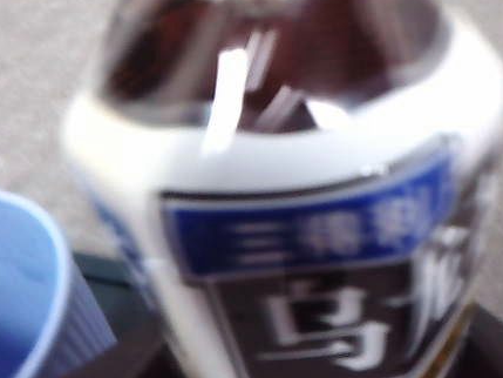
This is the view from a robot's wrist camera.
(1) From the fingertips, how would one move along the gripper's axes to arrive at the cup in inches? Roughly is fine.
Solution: 4 inches to the left, 2 inches down and 2 inches forward to get there.
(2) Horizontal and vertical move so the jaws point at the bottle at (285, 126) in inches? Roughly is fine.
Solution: Move 0 inches to the left and 2 inches up to align with the bottle.
